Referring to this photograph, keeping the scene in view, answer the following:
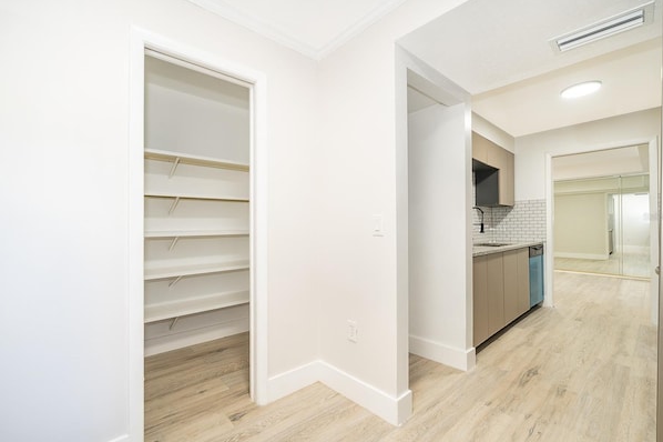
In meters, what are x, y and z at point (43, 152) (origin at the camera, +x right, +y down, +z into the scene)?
(-1.25, -0.30, 1.27)

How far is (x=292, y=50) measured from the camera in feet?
6.99

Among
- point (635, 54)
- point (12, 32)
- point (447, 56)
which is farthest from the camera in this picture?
point (635, 54)

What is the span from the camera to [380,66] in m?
1.86

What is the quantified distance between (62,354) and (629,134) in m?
5.62

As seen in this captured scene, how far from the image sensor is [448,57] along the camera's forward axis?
1.96 metres

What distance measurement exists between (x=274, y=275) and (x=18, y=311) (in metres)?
1.21

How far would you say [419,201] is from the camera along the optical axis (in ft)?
9.07

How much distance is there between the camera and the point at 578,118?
3696 mm

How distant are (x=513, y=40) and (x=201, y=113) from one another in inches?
106

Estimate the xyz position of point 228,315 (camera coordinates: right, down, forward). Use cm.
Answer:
(-112, 103, 322)

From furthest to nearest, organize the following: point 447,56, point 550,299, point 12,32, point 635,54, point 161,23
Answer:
1. point 550,299
2. point 635,54
3. point 447,56
4. point 161,23
5. point 12,32

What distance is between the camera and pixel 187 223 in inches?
115

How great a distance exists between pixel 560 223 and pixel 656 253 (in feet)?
20.5

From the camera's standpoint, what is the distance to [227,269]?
283 centimetres

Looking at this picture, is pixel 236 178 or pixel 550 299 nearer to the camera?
pixel 236 178

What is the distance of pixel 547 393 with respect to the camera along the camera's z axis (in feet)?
6.88

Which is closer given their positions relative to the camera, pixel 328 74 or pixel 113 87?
pixel 113 87

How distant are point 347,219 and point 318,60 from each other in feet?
4.17

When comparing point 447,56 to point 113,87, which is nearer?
point 113,87

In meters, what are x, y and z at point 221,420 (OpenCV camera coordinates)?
(-0.67, 1.20, 1.81)

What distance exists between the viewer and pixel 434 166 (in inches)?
104

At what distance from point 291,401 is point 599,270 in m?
7.98
